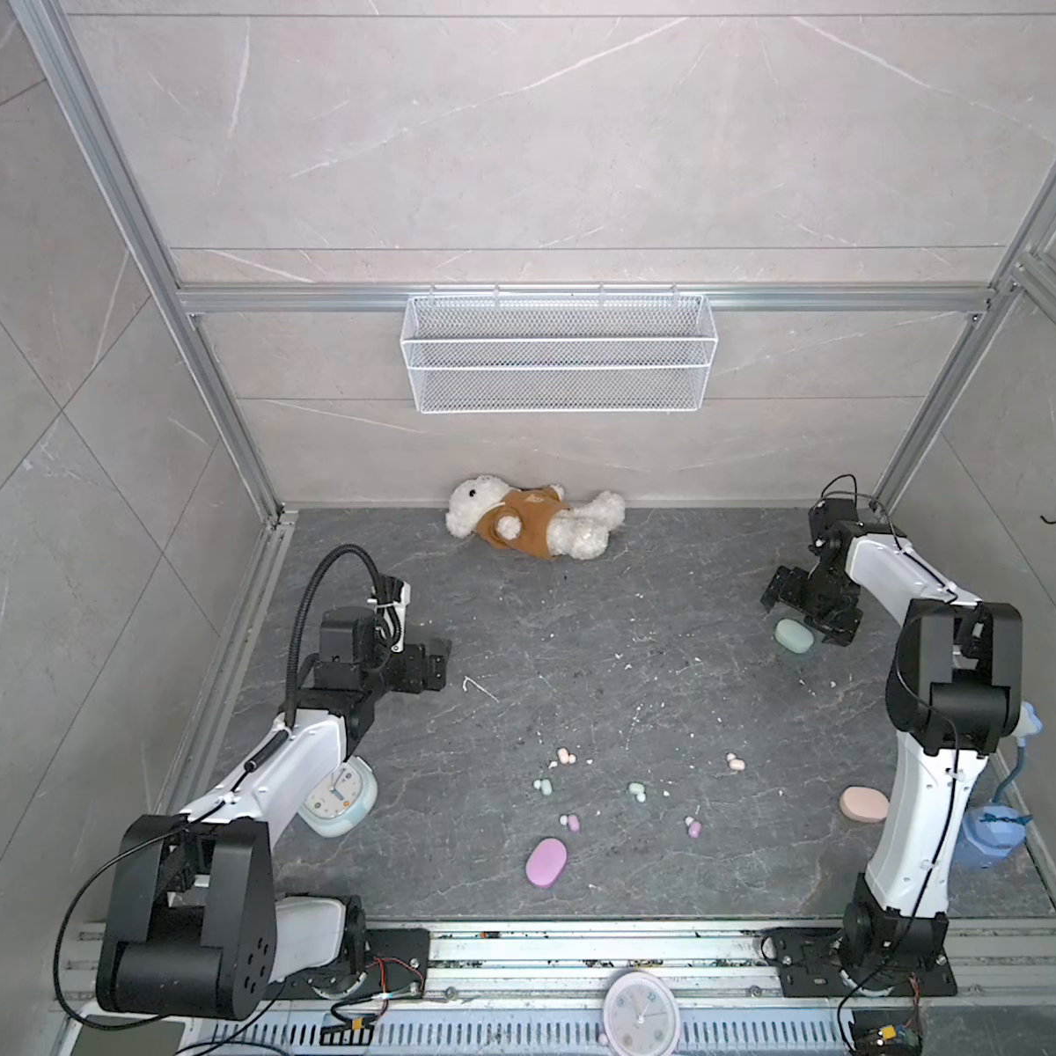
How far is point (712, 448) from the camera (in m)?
1.170
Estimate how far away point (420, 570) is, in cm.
113.9
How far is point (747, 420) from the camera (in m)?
1.120
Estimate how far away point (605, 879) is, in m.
0.814
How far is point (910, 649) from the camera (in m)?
0.596
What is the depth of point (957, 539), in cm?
106.6
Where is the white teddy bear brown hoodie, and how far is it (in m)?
(538, 518), 1.092 m
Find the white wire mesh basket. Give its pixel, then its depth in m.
(491, 362), 0.958 m
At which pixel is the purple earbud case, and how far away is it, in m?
(547, 860), 0.808 m
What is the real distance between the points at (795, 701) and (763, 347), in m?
0.558
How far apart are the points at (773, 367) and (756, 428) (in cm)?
12.3
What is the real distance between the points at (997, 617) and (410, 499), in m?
0.973
